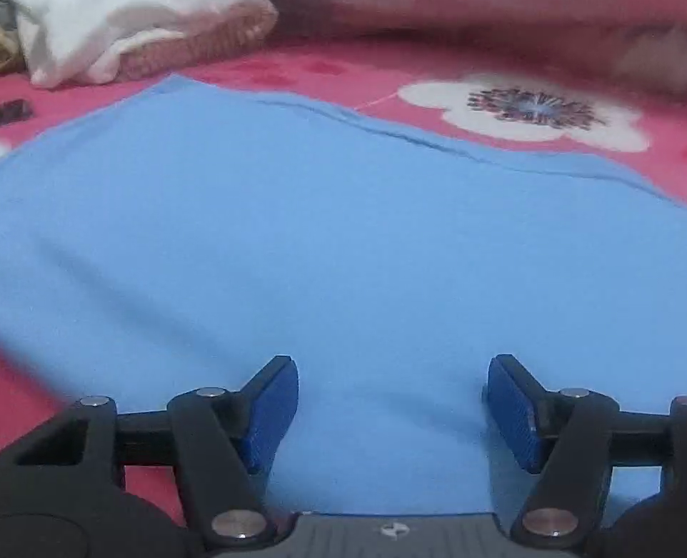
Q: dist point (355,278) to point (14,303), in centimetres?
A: 14.5 cm
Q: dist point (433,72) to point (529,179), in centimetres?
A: 28.9 cm
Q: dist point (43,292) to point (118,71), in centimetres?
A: 33.5 cm
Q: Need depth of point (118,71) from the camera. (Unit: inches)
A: 17.7 in
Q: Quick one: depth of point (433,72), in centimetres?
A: 53.2 cm
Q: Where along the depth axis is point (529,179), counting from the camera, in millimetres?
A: 293 mm
